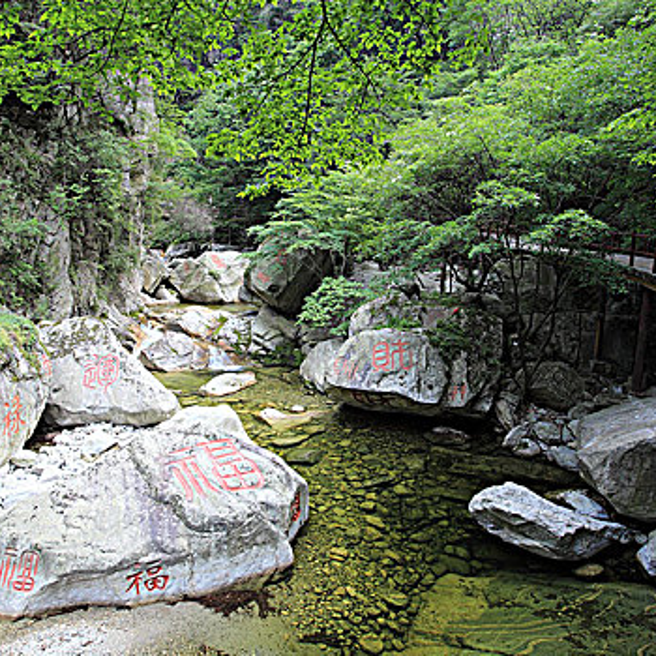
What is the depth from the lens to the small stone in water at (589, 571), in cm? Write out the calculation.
Edge pixels: (573, 570), (604, 570)
Real span across the view ≈ 35.1 cm
Span in the image = 604 - 573 = 31 px
Focal length ≈ 480 px
Depth = focal length × real span / span in the image = 480 × 35.1 / 31 = 543.5 cm
